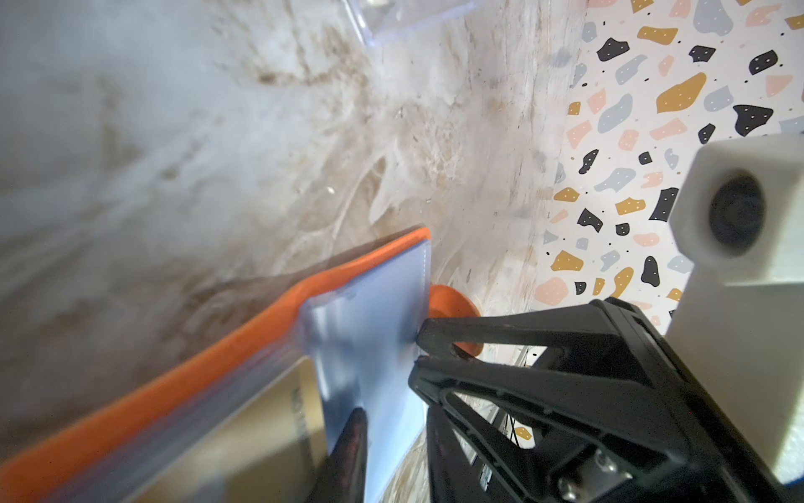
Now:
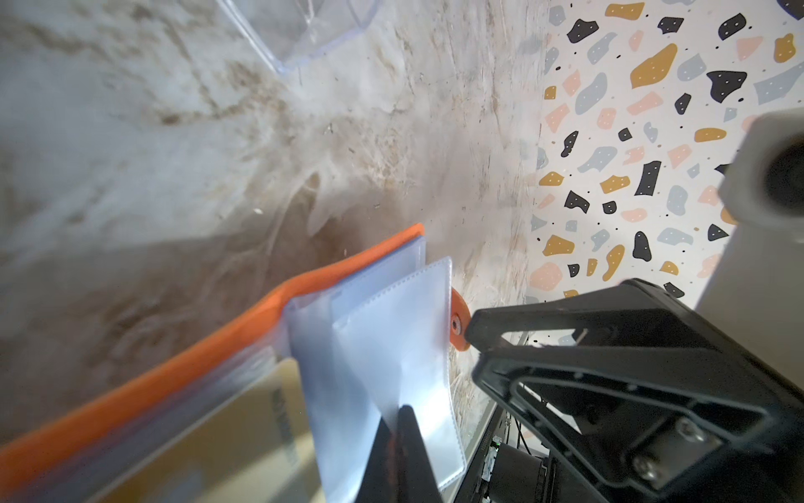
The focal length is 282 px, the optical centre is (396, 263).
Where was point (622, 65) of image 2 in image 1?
[650, 88]
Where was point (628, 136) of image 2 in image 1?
[648, 160]
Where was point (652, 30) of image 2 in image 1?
[683, 57]
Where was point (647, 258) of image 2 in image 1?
[655, 283]
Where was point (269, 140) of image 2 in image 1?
[349, 116]
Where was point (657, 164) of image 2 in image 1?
[674, 190]
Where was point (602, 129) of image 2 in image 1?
[623, 150]
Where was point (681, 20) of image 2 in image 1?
[713, 50]
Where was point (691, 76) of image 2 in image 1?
[718, 107]
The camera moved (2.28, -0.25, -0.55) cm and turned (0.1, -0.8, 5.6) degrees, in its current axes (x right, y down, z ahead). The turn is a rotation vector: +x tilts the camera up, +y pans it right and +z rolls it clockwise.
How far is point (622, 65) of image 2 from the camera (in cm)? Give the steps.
Same point in image 1: (650, 88)
Lens distortion: small, but non-square pixels can throw off triangulation
Estimated depth ≈ 47.2 cm
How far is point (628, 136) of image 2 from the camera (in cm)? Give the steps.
Same point in image 1: (648, 160)
Lens distortion: small
Corrected for the turn = (648, 160) rotated by (-0.1, 0.8, -5.6) degrees = (644, 135)
Shift in x = 644 - 628 = 16 px
Pixels from centre = 644 - 396 = 248 px
Depth = (focal length · move right - pixels from centre · move ahead) / shift = (282 · 2.28 - 248 · (-0.55)) / 16 = (642.96 - (-136.4)) / 16 = 779.36 / 16 = 48.7 cm
